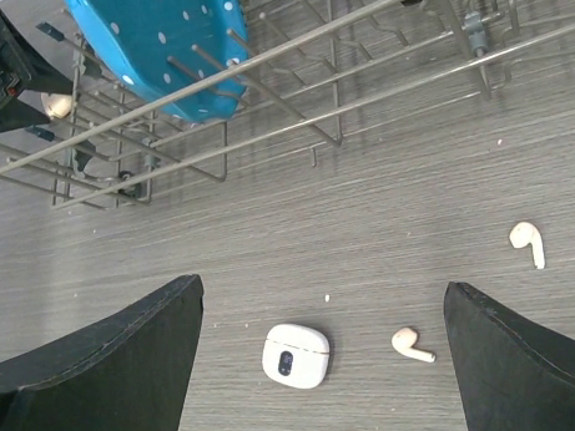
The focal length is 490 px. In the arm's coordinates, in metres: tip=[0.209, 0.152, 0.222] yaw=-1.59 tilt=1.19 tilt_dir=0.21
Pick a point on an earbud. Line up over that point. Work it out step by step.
Earbud: at (404, 340)
Spot straight below the gripper: (481, 334)
Gap right in the picture ≈ -0.049 m
Gap up in the picture ≈ -0.004 m
Picture right, in the arm's axes = (cos(yaw), sin(yaw)) = (cos(-1.59), sin(-1.59)) = (-0.019, -1.000)
Picture up, in the arm's axes = (-sin(yaw), cos(yaw)) = (1.000, -0.019)
Move = gap right × picture right + gap up × picture up = -0.049 × (-0.019, -1.000) + (-0.004) × (1.000, -0.019) = (-0.003, 0.049) m
Target = tip + move = (0.209, 0.152) + (-0.003, 0.049) = (0.206, 0.201) m
Length of the move = √((-0.003)² + 0.049²) = 0.049 m
Lined up before the move (within 0.02 m)? 0.049 ≥ 0.02, so no
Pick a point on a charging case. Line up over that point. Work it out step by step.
Charging case: at (296, 353)
Spot straight below the gripper: (481, 334)
Gap right in the picture ≈ -0.130 m
Gap up in the picture ≈ -0.011 m
Picture right, in the arm's axes = (cos(yaw), sin(yaw)) = (cos(-1.59), sin(-1.59)) = (-0.019, -1.000)
Picture up, in the arm's axes = (-sin(yaw), cos(yaw)) = (1.000, -0.019)
Move = gap right × picture right + gap up × picture up = -0.130 × (-0.019, -1.000) + (-0.011) × (1.000, -0.019) = (-0.009, 0.130) m
Target = tip + move = (0.209, 0.152) + (-0.009, 0.130) = (0.200, 0.282) m
Length of the move = √((-0.009)² + 0.130²) = 0.130 m
Lined up before the move (within 0.02 m)? 0.130 ≥ 0.02, so no
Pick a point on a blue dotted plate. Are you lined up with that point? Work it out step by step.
Blue dotted plate: at (141, 1)
Spot straight below the gripper: (481, 334)
Gap right in the picture ≈ -0.162 m
Gap up in the picture ≈ 0.206 m
Picture right, in the arm's axes = (cos(yaw), sin(yaw)) = (cos(-1.59), sin(-1.59)) = (-0.019, -1.000)
Picture up, in the arm's axes = (-sin(yaw), cos(yaw)) = (1.000, -0.019)
Move = gap right × picture right + gap up × picture up = -0.162 × (-0.019, -1.000) + 0.206 × (1.000, -0.019) = (0.209, 0.158) m
Target = tip + move = (0.209, 0.152) + (0.209, 0.158) = (0.418, 0.310) m
Length of the move = √(0.209² + 0.158²) = 0.262 m
Lined up (within 0.02 m)? 0.262 ≥ 0.02, so no
